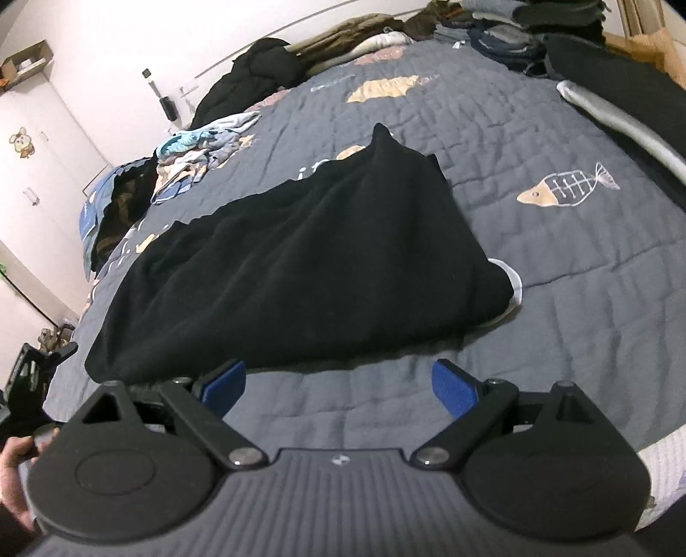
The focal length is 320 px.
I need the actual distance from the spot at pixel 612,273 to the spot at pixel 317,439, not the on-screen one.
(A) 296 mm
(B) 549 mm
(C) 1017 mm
A
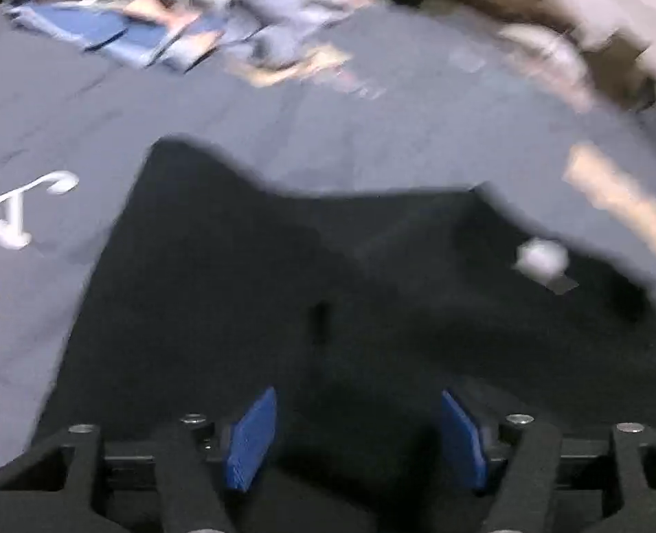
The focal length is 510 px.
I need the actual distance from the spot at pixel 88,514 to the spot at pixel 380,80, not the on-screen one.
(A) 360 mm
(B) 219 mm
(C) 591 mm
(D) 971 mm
C
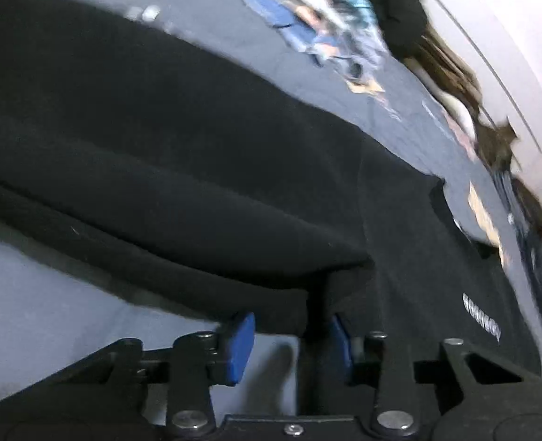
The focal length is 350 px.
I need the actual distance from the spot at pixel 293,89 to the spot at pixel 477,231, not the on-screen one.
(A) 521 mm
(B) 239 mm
A
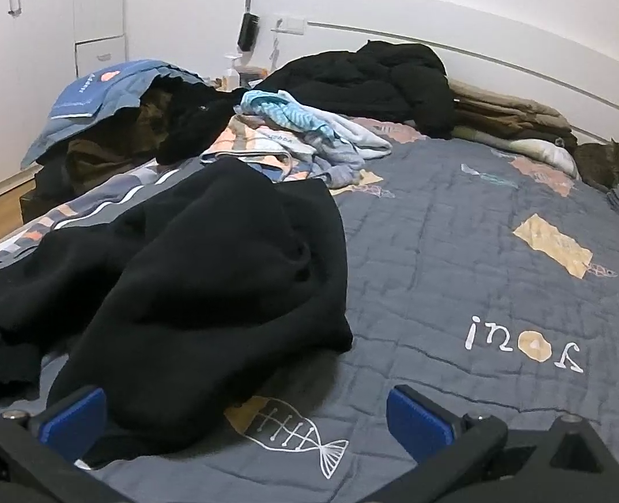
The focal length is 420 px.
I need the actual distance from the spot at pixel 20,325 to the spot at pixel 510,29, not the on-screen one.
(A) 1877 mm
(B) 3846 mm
A
